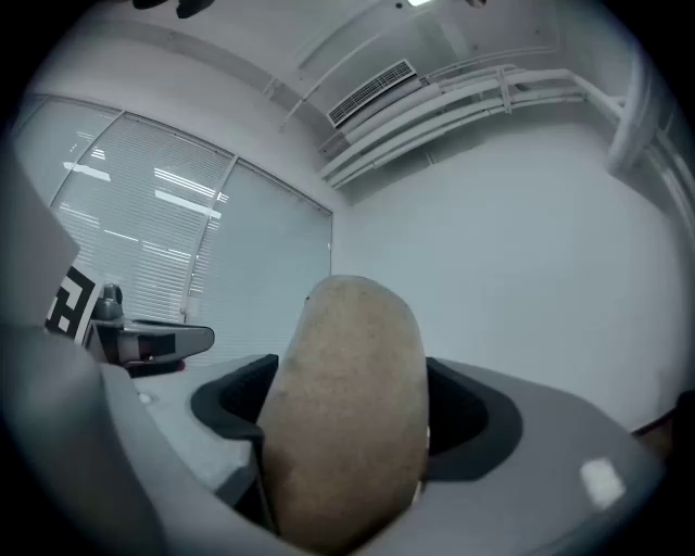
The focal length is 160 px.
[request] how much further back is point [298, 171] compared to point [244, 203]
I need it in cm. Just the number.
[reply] 40.0
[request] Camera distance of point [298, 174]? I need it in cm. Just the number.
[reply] 141.3
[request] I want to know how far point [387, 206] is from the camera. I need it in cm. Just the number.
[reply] 161.2
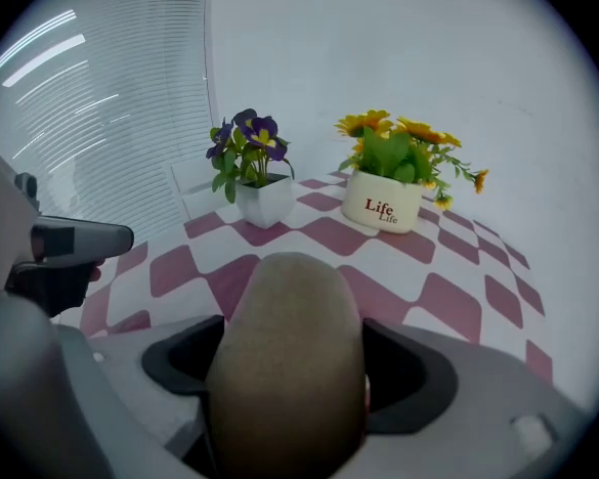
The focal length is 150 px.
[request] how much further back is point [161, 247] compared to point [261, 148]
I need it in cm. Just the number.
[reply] 3.4
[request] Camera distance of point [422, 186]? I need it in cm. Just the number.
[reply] 18.0
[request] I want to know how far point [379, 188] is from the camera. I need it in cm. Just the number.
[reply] 19.4
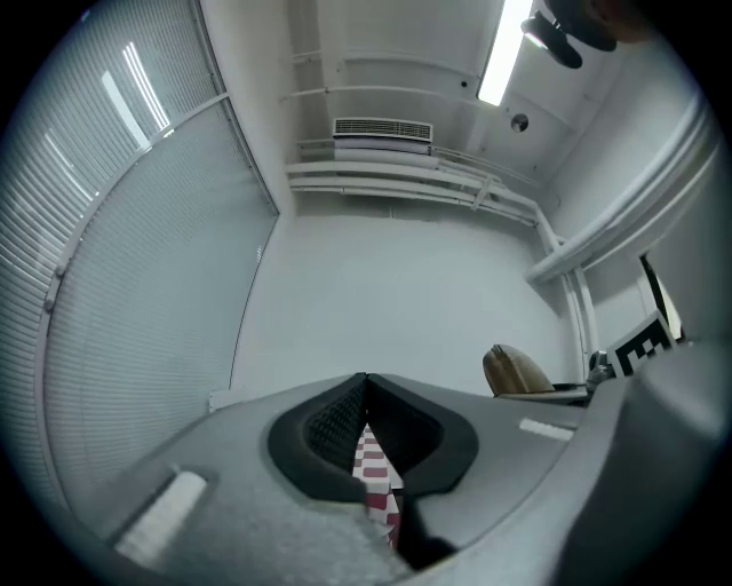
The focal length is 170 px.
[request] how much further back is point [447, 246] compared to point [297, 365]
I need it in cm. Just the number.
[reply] 46.8
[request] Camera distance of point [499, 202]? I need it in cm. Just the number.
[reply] 156.8
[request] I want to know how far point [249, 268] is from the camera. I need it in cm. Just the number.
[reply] 114.6
